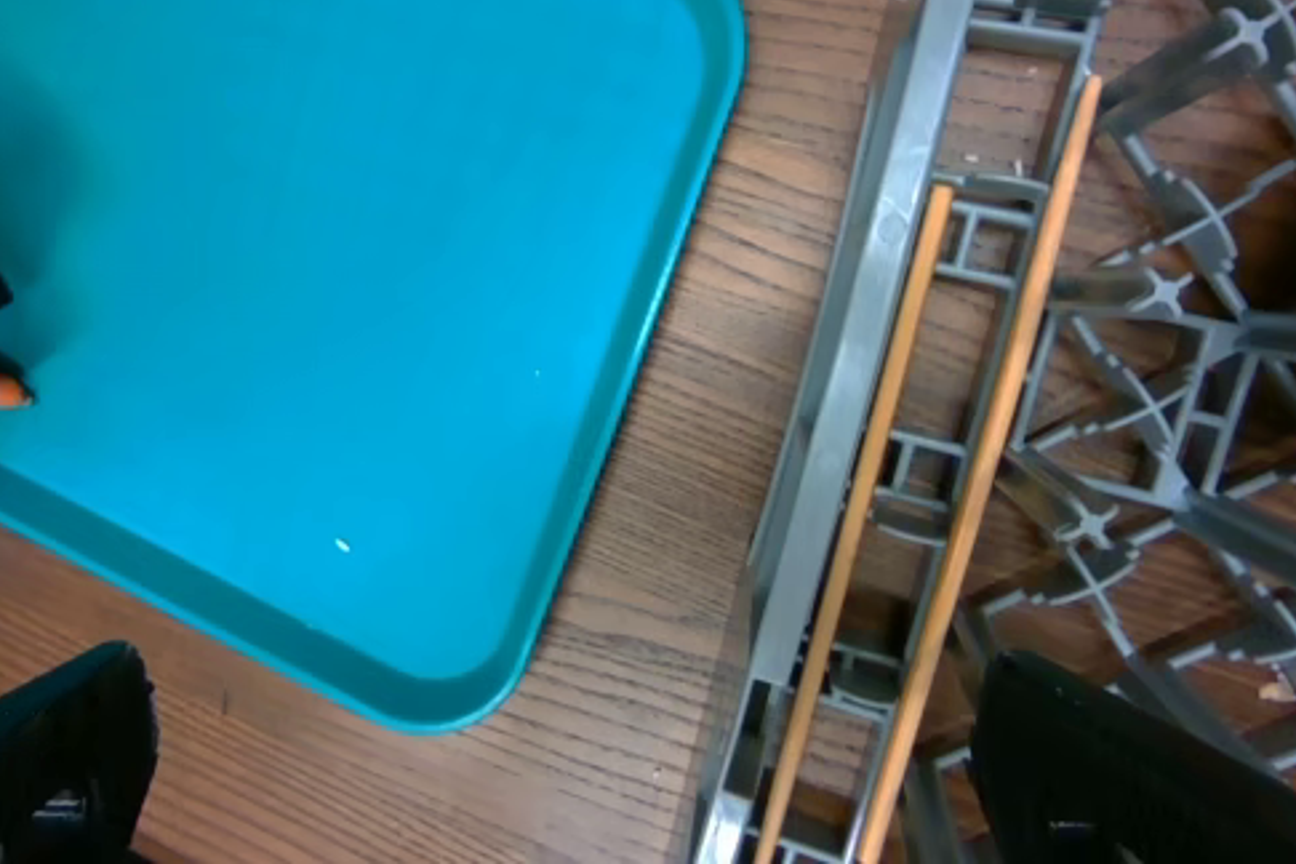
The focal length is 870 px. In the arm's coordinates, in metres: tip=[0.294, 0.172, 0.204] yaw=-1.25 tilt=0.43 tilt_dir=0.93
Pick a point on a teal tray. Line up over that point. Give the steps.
Teal tray: pixel (310, 134)
Going straight down, the gripper lands at: (717, 434)
Offset right in the image ≈ -0.157 m
Offset up in the image ≈ 0.109 m
Image right, in the arm's axes = (cos(yaw), sin(yaw)) = (cos(-1.25), sin(-1.25)) = (0.315, -0.949)
Image up, in the arm's axes = (-sin(yaw), cos(yaw)) = (0.949, 0.315)
Move = offset right * image right + offset up * image up = -0.157 * (0.315, -0.949) + 0.109 * (0.949, 0.315) = (0.054, 0.183) m
Goal = tip + move = (0.294, 0.172) + (0.054, 0.183) = (0.348, 0.355) m
Distance to move = sqrt(0.054^2 + 0.183^2) = 0.191 m
Already lined up (within 0.02 m)? 0.191 >= 0.02, so no
